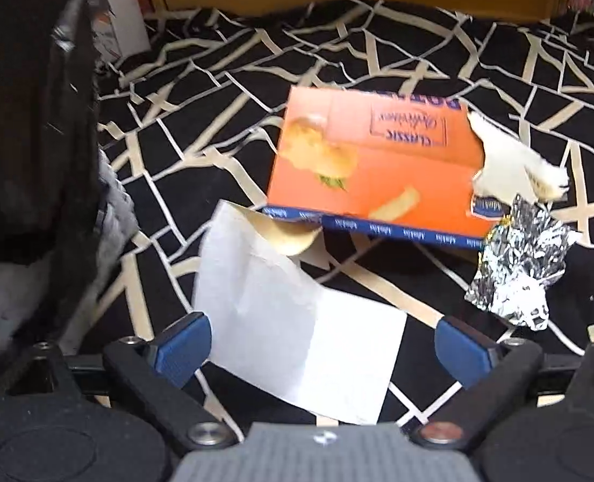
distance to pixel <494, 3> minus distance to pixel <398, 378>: 0.20 meters
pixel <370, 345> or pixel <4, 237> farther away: pixel <370, 345>
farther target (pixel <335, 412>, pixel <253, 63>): pixel <253, 63>
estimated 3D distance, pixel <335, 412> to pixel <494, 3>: 0.46 meters
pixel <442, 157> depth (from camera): 0.21 meters
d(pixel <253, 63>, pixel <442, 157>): 0.25 meters
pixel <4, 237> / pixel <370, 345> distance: 0.17 meters
